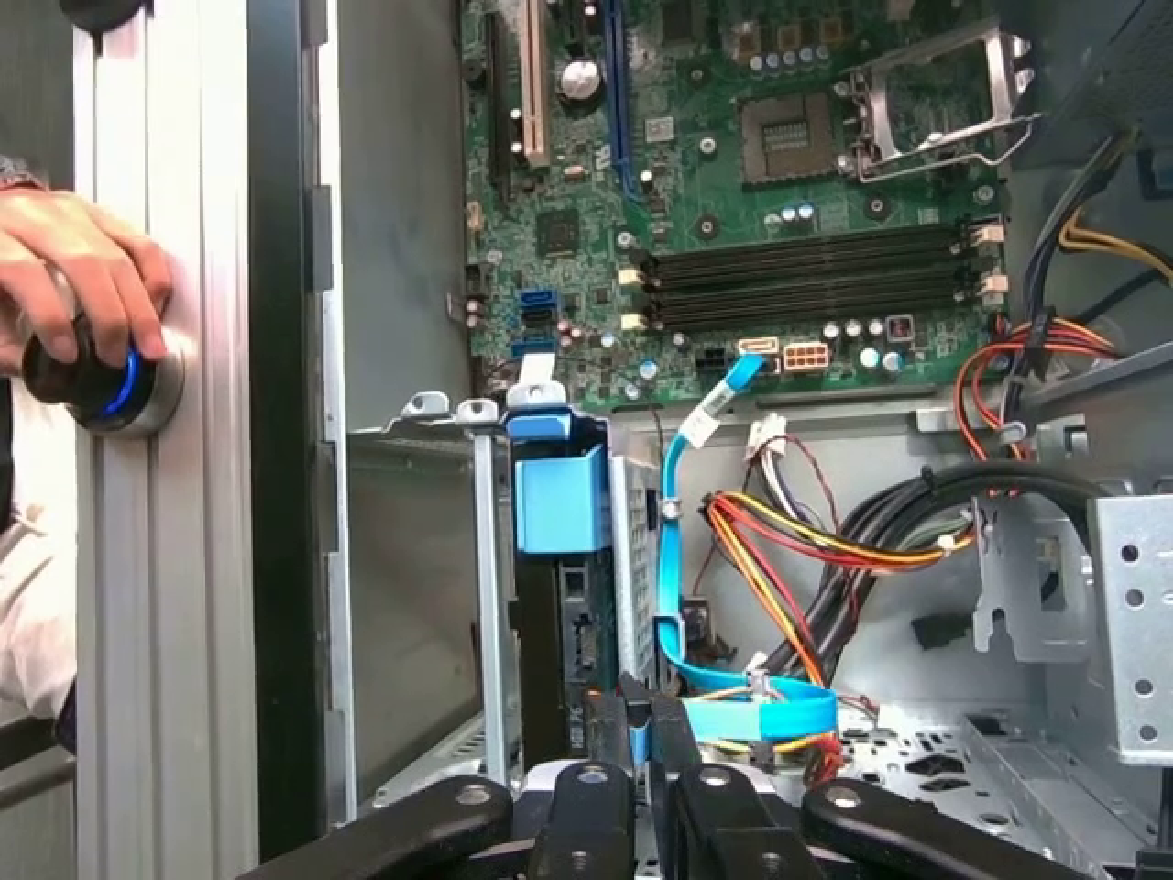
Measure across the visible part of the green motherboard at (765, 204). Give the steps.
True span ≈ 24.1 cm
Edge pixels: (468, 204), (997, 204)
Apparent span = 997 − 468 = 529 px
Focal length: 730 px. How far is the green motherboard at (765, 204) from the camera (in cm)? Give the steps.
Distance = focal length × true span / apparent span = 730 × 24.1 / 529 = 33.3 cm
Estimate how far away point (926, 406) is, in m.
0.318
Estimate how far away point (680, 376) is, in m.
0.335
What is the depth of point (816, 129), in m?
0.325
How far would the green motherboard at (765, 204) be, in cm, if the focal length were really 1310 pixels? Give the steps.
Distance = focal length × true span / apparent span = 1310 × 24.1 / 529 = 59.7 cm
